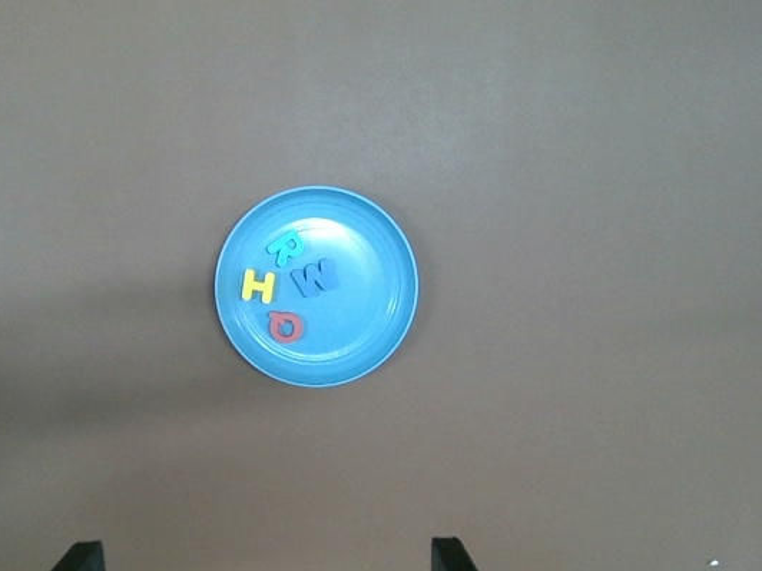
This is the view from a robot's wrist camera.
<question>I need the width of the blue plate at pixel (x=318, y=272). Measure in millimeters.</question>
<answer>about 196 millimeters</answer>
